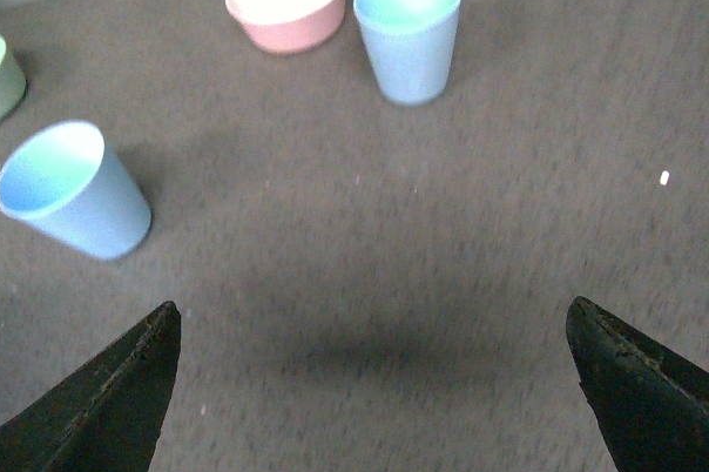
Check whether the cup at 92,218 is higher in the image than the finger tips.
yes
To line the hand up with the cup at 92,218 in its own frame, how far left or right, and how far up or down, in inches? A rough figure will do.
6 left, 3 down
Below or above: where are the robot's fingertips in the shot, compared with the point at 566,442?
above
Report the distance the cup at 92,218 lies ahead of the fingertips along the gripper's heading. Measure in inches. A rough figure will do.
7
